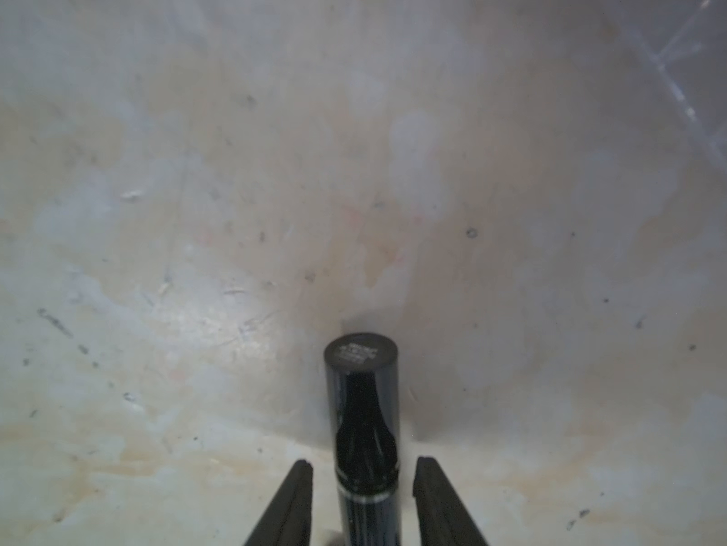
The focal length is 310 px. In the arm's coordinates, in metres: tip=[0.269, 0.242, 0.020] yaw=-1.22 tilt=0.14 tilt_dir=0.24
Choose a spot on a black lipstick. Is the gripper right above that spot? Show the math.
Black lipstick: at (362, 416)
Going straight down, the gripper lands at: (364, 466)
Gap right in the picture ≈ -0.001 m
Gap up in the picture ≈ 0.026 m
Picture right, in the arm's axes = (cos(yaw), sin(yaw)) = (cos(-1.22), sin(-1.22)) = (0.344, -0.939)
Picture up, in the arm's axes = (-sin(yaw), cos(yaw)) = (0.939, 0.344)
Move = gap right * picture right + gap up * picture up = -0.001 * (0.344, -0.939) + 0.026 * (0.939, 0.344) = (0.024, 0.010) m
Target = tip + move = (0.269, 0.242) + (0.024, 0.010) = (0.293, 0.252) m
Length of the move = sqrt(0.024^2 + 0.010^2) = 0.026 m
Lined up (within 0.02 m)? 0.026 >= 0.02, so no
